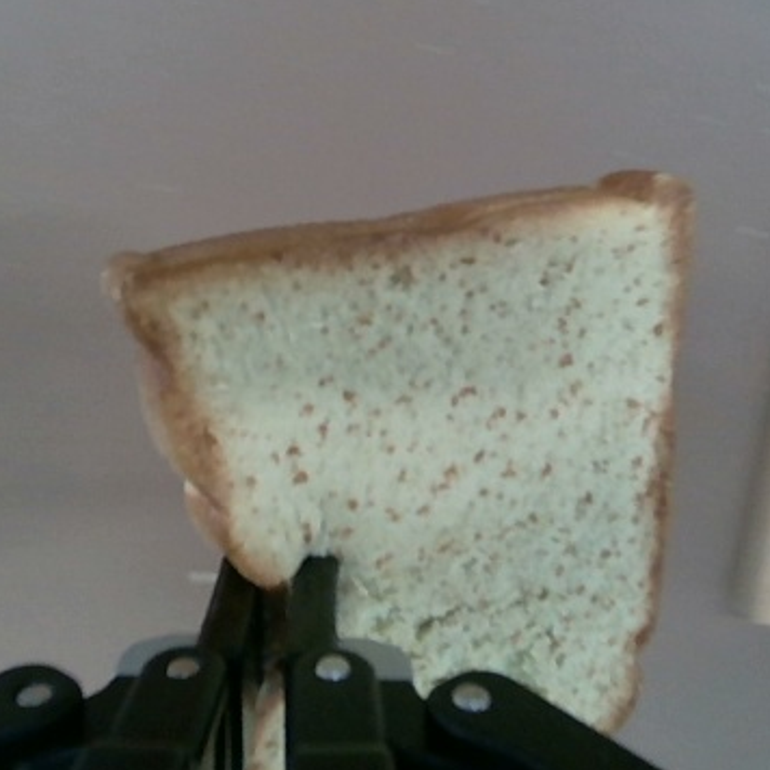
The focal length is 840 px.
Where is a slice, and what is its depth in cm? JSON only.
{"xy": [442, 427], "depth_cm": 15.5}
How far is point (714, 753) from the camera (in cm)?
50.6
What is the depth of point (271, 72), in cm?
36.3
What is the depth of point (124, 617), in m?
0.421
